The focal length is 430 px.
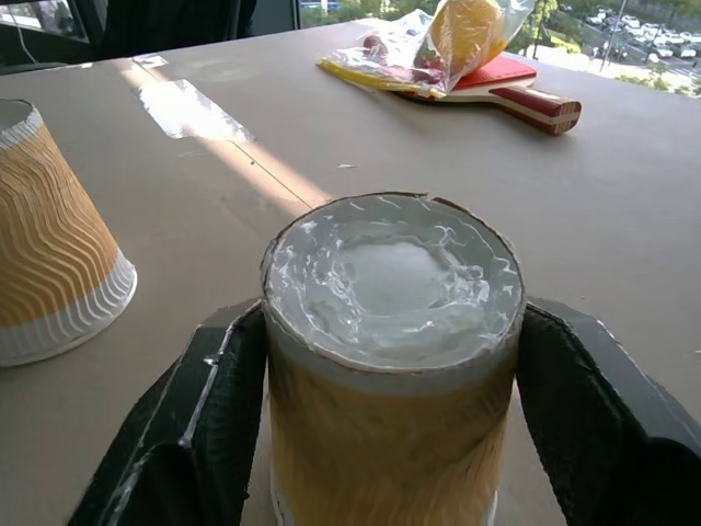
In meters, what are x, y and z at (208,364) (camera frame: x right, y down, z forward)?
(-0.022, 0.017, 0.071)

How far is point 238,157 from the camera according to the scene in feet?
1.075

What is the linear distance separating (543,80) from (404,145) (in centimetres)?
24.7

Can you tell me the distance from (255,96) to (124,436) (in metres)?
0.425

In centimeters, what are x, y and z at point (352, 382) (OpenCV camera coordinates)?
(0.1, 2.0, 7.3)

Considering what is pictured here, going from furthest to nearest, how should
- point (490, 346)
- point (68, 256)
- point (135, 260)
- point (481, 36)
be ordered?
point (481, 36) > point (135, 260) > point (68, 256) > point (490, 346)

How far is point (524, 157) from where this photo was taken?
0.337 metres

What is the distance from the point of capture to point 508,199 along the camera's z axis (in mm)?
284

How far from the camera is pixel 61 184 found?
0.173m

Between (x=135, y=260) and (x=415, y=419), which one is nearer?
(x=415, y=419)

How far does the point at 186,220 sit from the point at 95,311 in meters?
0.085

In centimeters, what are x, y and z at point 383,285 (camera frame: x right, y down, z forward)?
(0.8, 0.5, 8.8)

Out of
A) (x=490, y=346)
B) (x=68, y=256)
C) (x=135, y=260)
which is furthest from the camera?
(x=135, y=260)

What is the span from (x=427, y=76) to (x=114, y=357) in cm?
35.6

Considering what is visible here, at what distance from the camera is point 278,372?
84 mm

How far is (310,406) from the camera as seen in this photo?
7.9 cm

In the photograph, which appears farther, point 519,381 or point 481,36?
point 481,36

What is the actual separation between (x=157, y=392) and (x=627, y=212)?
0.298 m

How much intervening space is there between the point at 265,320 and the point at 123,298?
0.139 meters

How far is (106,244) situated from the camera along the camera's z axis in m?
0.198

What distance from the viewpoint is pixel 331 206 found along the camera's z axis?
104 mm

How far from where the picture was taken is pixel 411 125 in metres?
0.384

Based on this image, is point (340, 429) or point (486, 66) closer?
point (340, 429)
